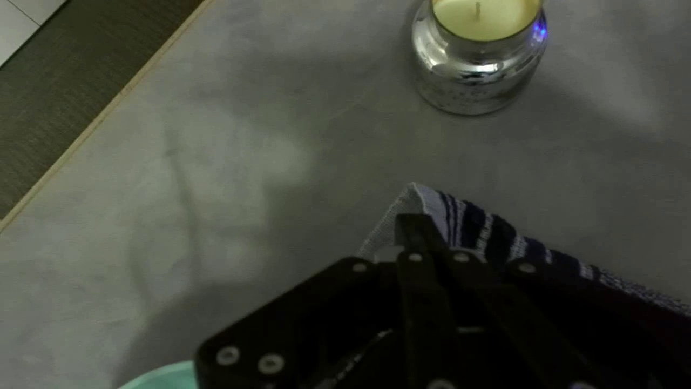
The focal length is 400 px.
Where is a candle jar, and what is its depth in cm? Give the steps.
Position in the image: (473, 73)
Endpoints: (414, 57), (541, 57)
Size in pixels = 541 - 414 = 127 px
Actual size ≈ 7.2 cm
Depth = focal length * actual size / size in pixels = 400 * 7.2 / 127 = 22.7 cm
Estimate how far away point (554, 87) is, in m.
0.266
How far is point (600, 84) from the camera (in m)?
0.262
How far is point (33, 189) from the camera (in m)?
0.307
